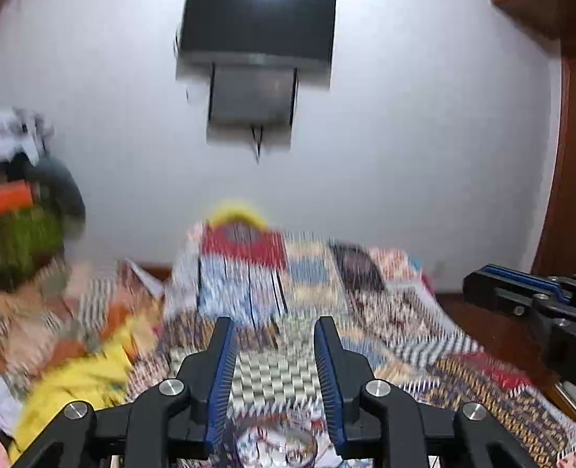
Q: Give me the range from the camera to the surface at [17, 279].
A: Roughly 113 cm
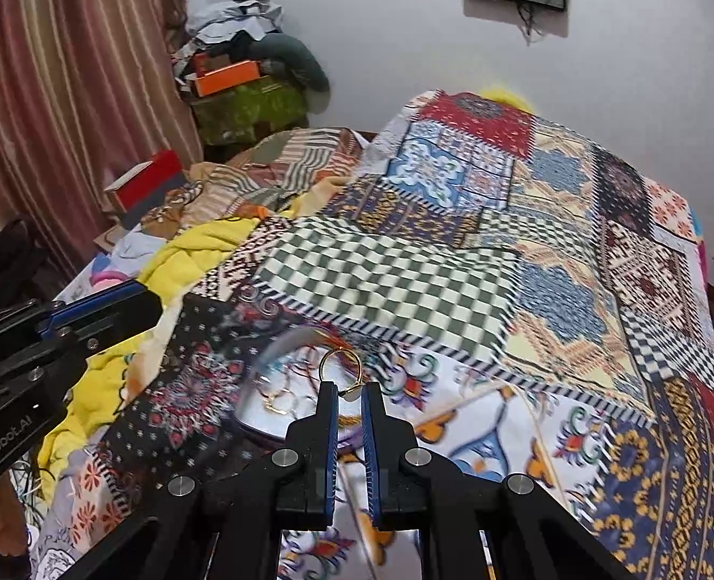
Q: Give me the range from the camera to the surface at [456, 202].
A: Roughly 52 cm
